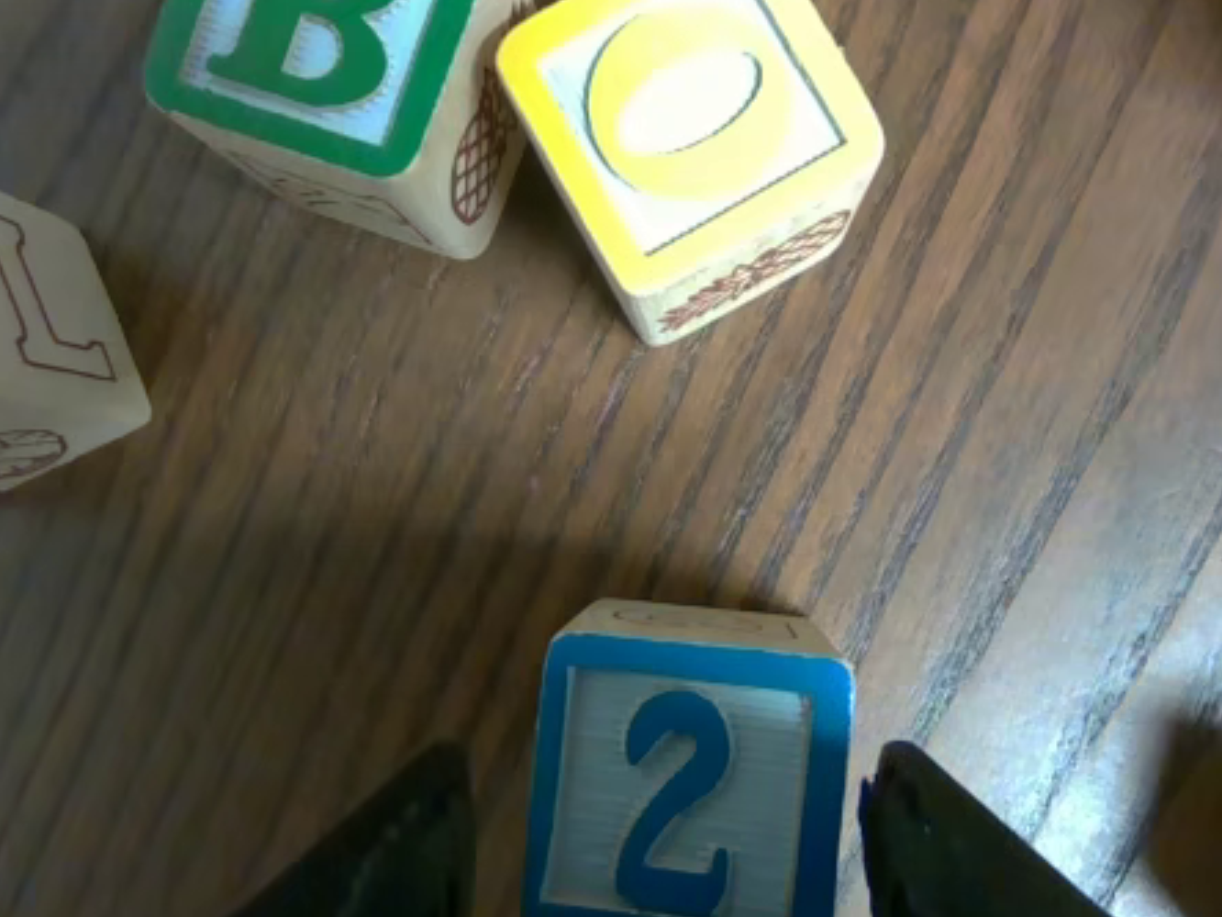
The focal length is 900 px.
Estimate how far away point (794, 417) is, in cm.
11.4
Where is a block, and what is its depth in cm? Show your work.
Position in the image: (686, 95)
Edge pixels: (564, 200), (837, 51)
Span in pixels = √((837 − 564)² + (200 − 51)²) = 311 px
Real span ≈ 3.0 cm
Distance from the camera = focal length × real span ÷ span in pixels = 900 × 3.0 ÷ 311 = 8.7 cm
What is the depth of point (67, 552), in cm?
11.8
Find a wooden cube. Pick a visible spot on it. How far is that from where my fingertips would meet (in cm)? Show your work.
Where the fingertips would meet: at (650, 795), depth ≈ 9.5 cm
Wooden cube: at (697, 698), depth ≈ 8.4 cm
Forward = object depth − fingertip depth = 8.4 − 9.5 = -1.1 cm
Right of the fingertips ≈ 0.5 cm
Down from the fingertips ≈ -1.3 cm
Distance = √(forward² + right² + down²) = √((-1.1)² + 0.5² + (-1.3)²) = 1.8 cm
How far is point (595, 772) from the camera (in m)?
0.084
